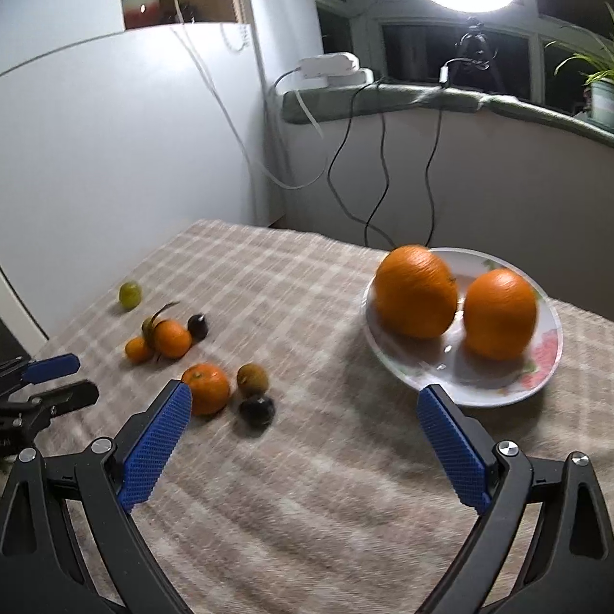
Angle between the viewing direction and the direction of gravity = 49°
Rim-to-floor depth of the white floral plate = 0.03m
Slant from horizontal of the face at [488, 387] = 37°
